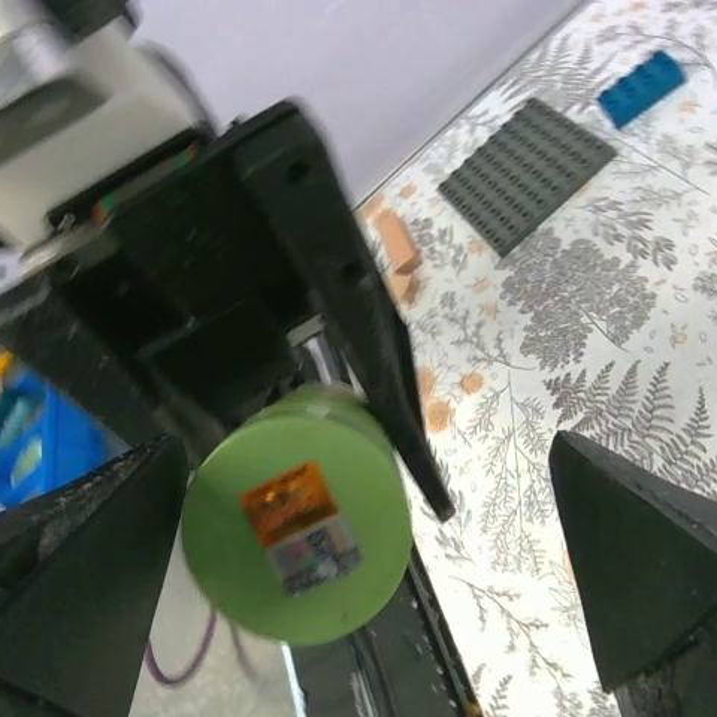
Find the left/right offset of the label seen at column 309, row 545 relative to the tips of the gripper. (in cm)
1.2 cm to the left.

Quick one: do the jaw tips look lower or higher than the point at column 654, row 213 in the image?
Lower.

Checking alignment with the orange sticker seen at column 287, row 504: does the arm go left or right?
Left.

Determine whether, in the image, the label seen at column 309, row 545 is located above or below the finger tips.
Below.

